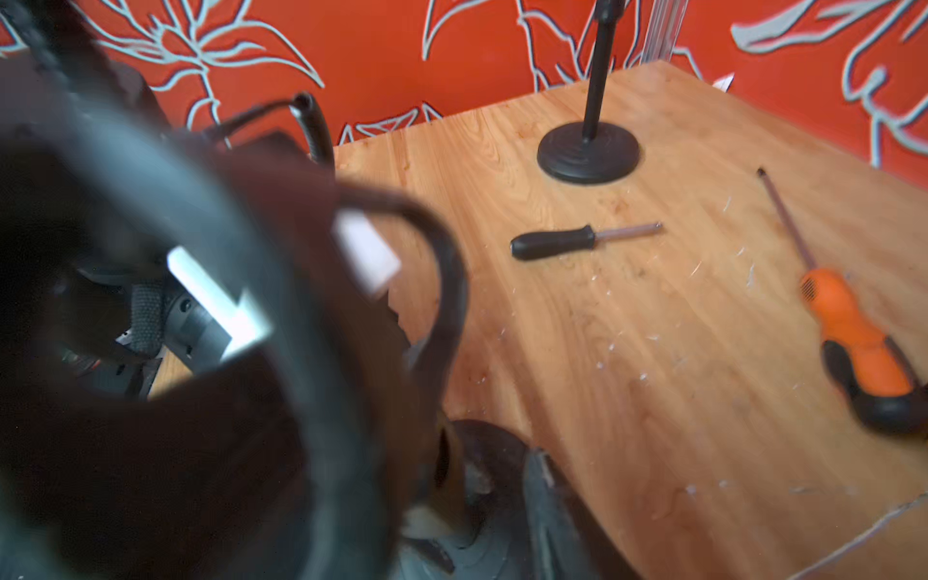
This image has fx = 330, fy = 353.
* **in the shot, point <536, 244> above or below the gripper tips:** above
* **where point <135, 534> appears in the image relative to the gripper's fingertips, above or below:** below
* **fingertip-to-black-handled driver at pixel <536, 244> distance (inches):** 9
